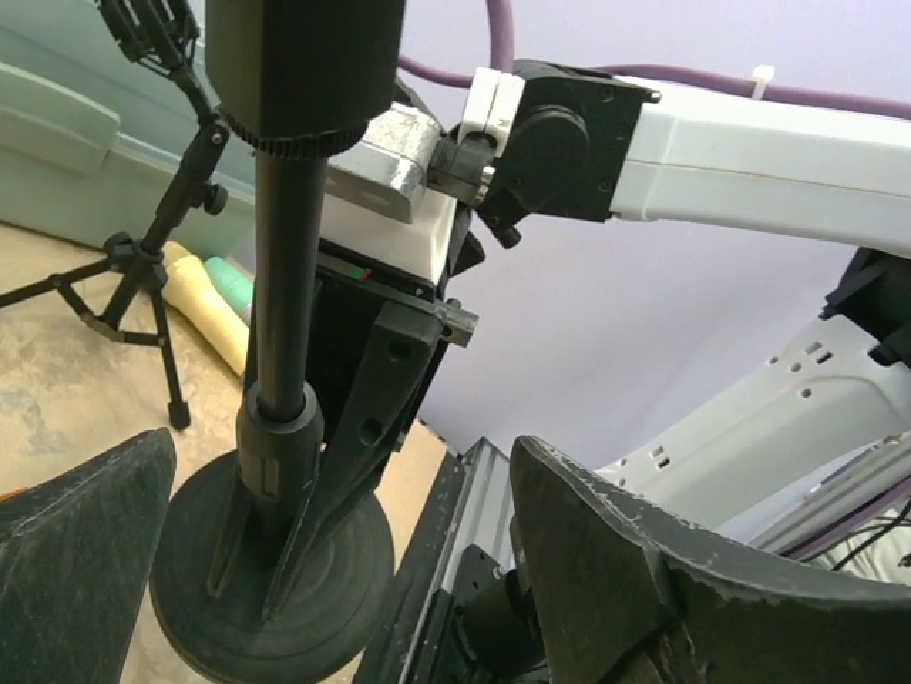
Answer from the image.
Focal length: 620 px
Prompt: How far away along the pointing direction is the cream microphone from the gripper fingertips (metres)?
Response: 0.32 metres

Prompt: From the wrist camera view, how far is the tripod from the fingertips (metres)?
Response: 0.28 metres

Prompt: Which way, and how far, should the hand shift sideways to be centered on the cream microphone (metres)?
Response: 0.15 metres left

